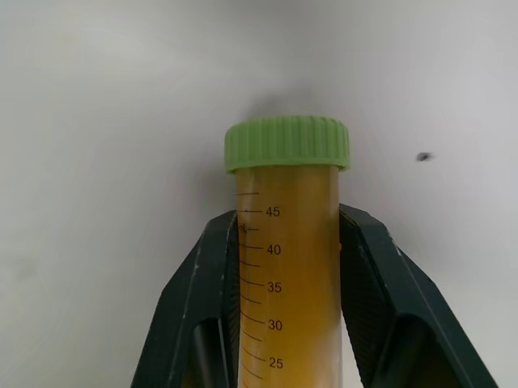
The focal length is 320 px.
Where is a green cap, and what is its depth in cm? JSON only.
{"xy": [286, 142], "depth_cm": 7.9}
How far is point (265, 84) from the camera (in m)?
0.106
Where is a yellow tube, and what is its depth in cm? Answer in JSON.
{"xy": [288, 267], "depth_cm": 8.0}
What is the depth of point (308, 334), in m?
0.079
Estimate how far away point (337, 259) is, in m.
0.085
